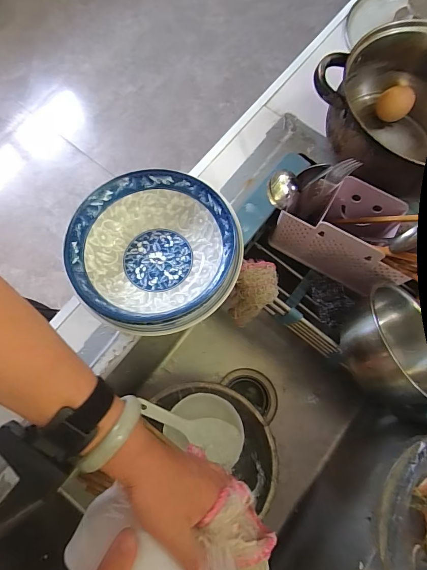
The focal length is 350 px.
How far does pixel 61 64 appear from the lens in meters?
1.562

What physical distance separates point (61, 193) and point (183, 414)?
112.9 cm

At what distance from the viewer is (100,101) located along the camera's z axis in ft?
4.958

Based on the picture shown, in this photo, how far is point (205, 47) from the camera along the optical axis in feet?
5.239

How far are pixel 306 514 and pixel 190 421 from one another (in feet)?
0.739

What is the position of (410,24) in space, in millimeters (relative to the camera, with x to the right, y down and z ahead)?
(251, -332, 448)

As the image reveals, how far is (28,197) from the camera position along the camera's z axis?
137.0 cm

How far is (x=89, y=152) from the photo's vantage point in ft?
4.883

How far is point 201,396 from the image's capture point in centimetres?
56.8

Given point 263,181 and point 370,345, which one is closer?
point 370,345

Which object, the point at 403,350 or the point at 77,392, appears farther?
the point at 403,350

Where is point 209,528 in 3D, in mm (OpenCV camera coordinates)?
(-3, 208, 301)

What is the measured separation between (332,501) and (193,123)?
54.42 inches

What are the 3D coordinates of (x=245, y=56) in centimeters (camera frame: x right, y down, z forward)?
(14.3, -101.3, 155.9)

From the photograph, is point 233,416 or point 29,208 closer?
point 233,416

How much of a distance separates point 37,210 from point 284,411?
3.933 feet

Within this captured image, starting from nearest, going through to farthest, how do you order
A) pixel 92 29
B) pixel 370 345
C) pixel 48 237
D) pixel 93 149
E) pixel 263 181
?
pixel 370 345, pixel 263 181, pixel 48 237, pixel 93 149, pixel 92 29

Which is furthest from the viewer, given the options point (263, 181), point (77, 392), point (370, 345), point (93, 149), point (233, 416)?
point (93, 149)

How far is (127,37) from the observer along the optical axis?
162.7cm

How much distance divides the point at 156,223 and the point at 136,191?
44 mm

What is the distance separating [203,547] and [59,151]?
150.8cm

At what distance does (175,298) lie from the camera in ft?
1.315

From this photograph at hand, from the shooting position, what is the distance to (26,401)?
27.0 cm
